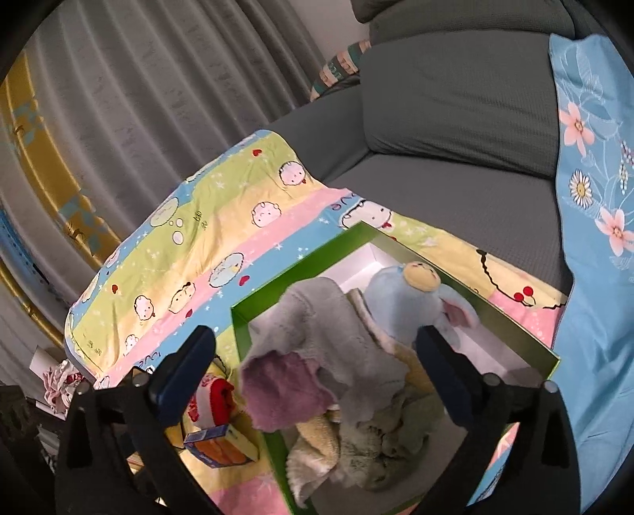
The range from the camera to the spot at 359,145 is 70 centimeters.
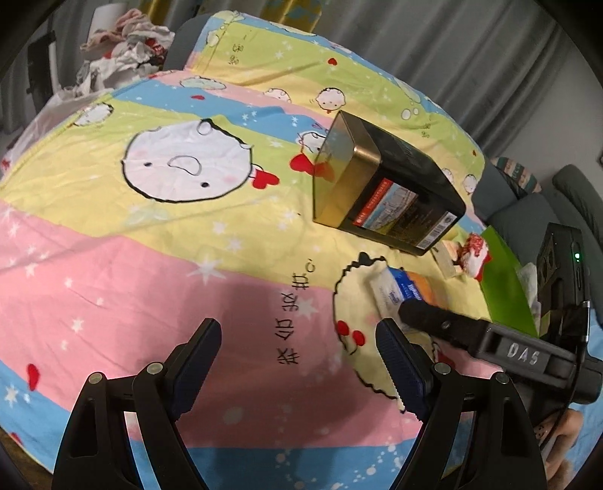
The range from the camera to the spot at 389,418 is 13 centimeters.
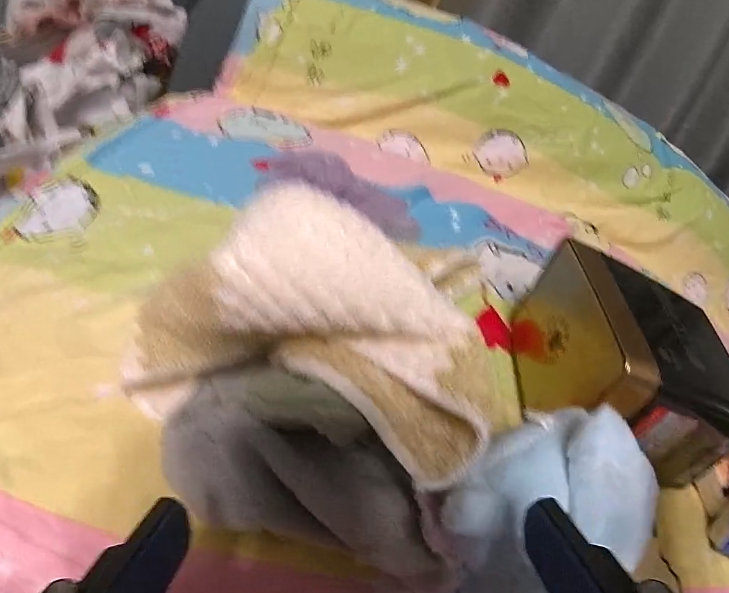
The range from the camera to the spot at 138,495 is 14 centimeters.
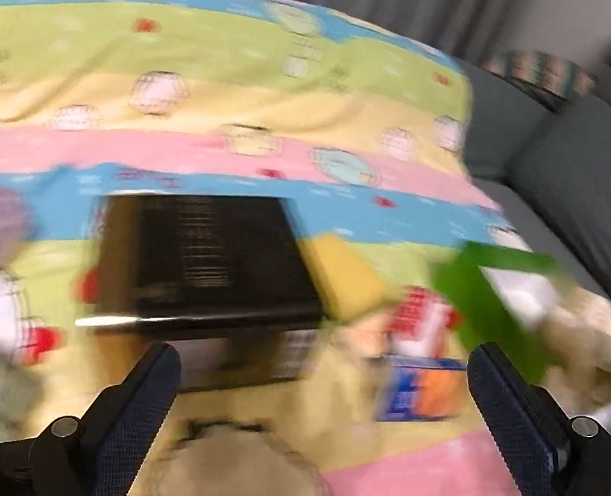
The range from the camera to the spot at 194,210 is 27 centimeters.
